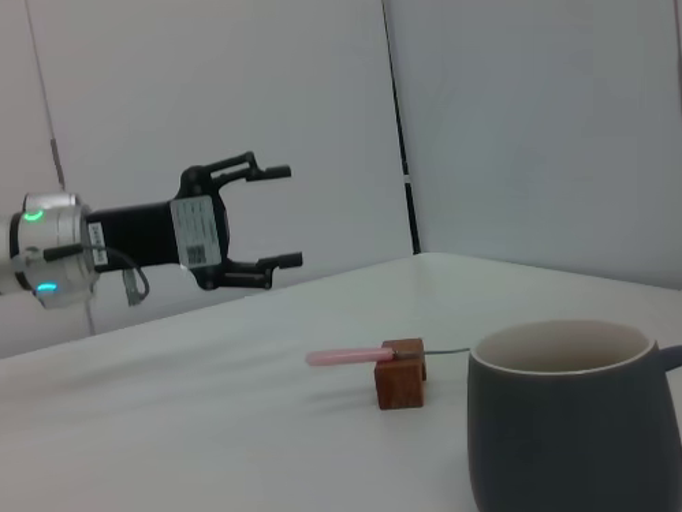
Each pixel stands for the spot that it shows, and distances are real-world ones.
Going straight from the point at x=276, y=210 to the point at x=52, y=313 covers 272 mm.
The direct distance between the point at x=663, y=404 and the point at x=37, y=321 works out to 700 mm.
From the camera's viewpoint, the farther of the point at x=663, y=404 and the point at x=276, y=210 is the point at x=276, y=210.
